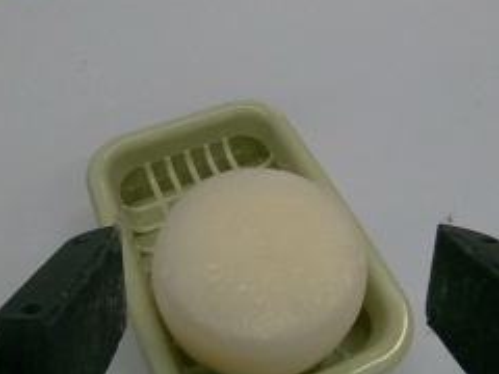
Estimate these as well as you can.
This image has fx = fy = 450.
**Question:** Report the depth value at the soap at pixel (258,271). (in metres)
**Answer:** 0.130

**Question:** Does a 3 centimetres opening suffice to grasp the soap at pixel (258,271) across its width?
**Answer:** nope

